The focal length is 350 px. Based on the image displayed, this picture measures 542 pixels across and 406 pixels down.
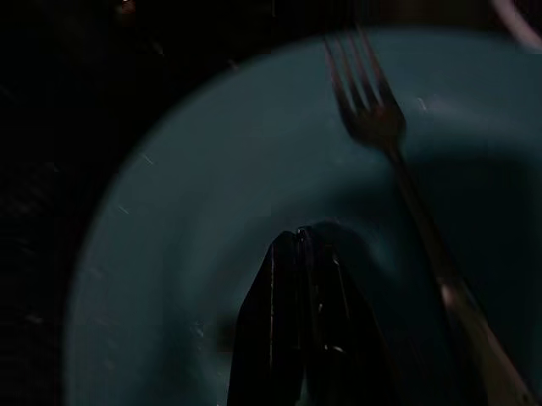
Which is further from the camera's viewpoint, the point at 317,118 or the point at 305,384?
the point at 317,118

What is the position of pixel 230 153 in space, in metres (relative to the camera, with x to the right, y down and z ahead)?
(-0.014, -0.015, 0.121)

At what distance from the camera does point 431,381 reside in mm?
85

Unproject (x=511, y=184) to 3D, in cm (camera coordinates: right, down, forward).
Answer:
(7.2, -0.4, 10.4)

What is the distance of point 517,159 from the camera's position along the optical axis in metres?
0.106

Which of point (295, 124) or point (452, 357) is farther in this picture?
point (295, 124)

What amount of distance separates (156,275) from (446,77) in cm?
11.5

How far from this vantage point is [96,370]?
11.0 cm

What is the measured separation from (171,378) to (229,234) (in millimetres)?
45

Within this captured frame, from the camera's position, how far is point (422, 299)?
95 mm

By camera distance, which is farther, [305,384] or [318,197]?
[318,197]

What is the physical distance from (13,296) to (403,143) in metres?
0.164

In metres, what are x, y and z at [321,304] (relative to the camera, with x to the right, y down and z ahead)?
(0.011, 0.023, 0.074)

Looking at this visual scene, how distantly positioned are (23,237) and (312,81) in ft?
0.493

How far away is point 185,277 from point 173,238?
0.044 feet

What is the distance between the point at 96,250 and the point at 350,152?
0.087 m

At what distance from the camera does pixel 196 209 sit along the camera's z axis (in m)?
0.117

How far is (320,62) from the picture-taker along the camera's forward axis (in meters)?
0.125

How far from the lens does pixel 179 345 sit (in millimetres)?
102

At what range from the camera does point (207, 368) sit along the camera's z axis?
3.94 inches

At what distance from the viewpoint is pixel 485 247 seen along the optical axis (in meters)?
0.096
